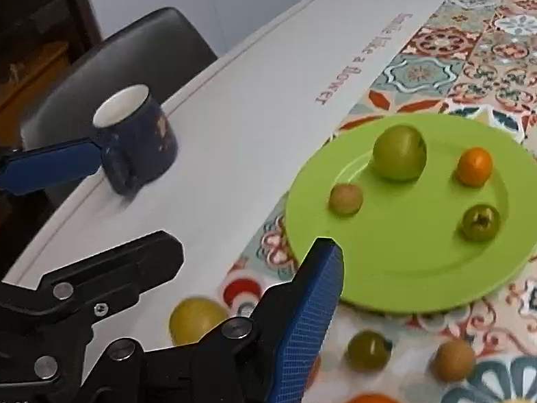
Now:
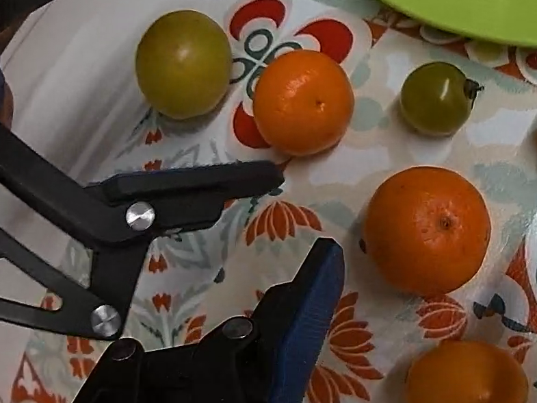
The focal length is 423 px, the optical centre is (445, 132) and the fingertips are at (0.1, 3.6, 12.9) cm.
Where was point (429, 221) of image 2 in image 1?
out of view
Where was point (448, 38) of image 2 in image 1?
[372, 309]
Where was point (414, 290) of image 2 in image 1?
out of view
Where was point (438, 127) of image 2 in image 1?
[373, 367]
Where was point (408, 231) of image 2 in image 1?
out of view
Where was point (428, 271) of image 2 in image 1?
out of view
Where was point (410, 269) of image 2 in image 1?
out of view
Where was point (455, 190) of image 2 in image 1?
out of view
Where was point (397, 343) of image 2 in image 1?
out of view
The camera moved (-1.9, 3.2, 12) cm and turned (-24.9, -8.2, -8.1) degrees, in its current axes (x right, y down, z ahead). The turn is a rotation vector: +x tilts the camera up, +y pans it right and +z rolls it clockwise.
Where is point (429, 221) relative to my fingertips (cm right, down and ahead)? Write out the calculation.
Same point in image 1: out of view, so can't triangulate
Depth ≈ 12.1 cm
Right of the camera = (x - centre x) * depth / focal length = (429 - 445) * 12.1 / 423 = -0.5 cm
Down from the camera = (y - centre y) * depth / focal length = (221 - 132) * 12.1 / 423 = 2.5 cm
From the fingertips = (right, down, depth) - fingertips = (-0.5, 2.5, 12.1) - (0.1, 3.6, 12.9) = (-0.6, -1.1, -0.8) cm
If I closed now, would that point be between the fingertips? maybe
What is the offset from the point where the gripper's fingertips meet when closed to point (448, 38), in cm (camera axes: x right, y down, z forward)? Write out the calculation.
Same point in image 1: (372, 309)
Lens distortion: too large to triangulate
Depth ≈ 19.4 cm
Right of the camera = (x - centre x) * depth / focal length = (448 - 445) * 19.4 / 423 = 0.1 cm
Down from the camera = (y - centre y) * depth / focal length = (38 - 132) * 19.4 / 423 = -4.3 cm
From the fingertips = (right, down, depth) - fingertips = (0.1, -4.3, 19.4) - (0.1, 3.6, 12.9) = (0.0, -7.9, 6.5) cm
If I closed now, would that point be between the fingertips? no
